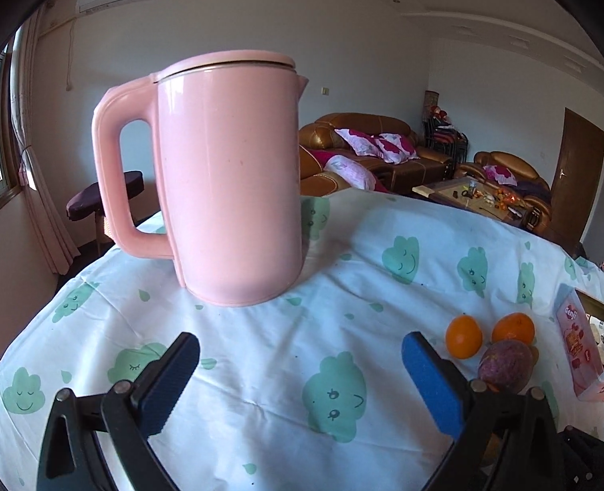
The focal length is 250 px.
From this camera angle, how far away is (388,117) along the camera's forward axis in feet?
9.475

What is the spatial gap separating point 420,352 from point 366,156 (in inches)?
89.40

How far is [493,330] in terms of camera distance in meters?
0.171

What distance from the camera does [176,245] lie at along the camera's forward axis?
203 mm

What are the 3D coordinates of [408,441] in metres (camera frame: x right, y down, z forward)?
(0.071, 0.126, 0.111)

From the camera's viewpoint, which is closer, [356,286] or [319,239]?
[356,286]

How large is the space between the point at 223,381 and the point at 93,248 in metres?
2.042

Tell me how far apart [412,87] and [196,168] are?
4.395m

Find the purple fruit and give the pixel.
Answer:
(506,369)

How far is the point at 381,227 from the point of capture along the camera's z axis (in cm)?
27.2

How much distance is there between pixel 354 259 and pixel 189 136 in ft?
0.667

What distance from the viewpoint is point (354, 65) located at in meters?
2.406

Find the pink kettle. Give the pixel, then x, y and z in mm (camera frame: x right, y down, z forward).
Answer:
(227, 179), at (-53, -48, 167)

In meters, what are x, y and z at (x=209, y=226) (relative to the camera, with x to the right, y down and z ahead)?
(-0.073, -0.016, 0.184)

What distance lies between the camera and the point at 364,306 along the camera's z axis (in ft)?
0.702

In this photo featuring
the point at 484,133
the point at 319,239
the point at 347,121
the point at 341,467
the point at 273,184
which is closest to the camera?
the point at 341,467

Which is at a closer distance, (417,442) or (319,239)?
(417,442)

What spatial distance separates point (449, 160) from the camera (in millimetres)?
2901

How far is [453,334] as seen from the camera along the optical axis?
0.165 meters
